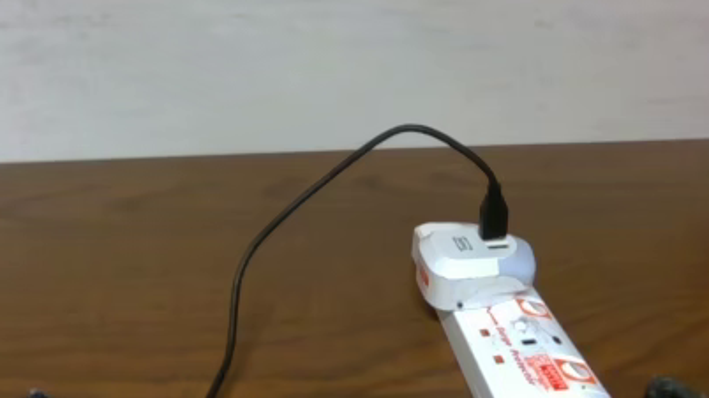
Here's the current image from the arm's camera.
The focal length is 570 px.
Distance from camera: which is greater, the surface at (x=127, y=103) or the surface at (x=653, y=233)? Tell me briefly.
Probably the surface at (x=127, y=103).
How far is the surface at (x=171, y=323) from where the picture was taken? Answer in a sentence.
I'd estimate 37.0 cm.
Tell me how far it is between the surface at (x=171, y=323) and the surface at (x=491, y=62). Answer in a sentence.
I get 42.6 cm.
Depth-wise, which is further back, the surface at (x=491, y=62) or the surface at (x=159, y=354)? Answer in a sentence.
The surface at (x=491, y=62) lies farther out.
